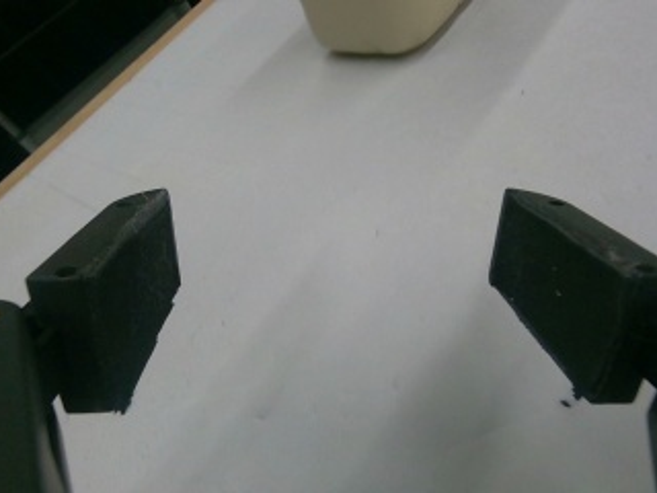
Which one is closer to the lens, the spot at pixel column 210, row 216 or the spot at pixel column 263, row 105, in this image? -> spot at pixel column 210, row 216
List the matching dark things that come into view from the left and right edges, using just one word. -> Fingers
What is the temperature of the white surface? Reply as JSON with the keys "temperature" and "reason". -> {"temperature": null, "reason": "Can't tell: a photo doesn't show how warm the surface is."}
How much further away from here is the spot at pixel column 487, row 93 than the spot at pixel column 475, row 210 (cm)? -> 3.6
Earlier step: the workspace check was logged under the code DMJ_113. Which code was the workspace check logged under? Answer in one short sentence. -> The workspace check was logged under DMJ_113.
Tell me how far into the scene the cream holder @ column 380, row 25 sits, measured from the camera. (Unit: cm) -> 22.5
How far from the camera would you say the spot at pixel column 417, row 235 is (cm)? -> 16.7
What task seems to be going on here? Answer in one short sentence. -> The open gripper seems to be moving over the table towards a cream-coloured object, perhaps to pick it up.
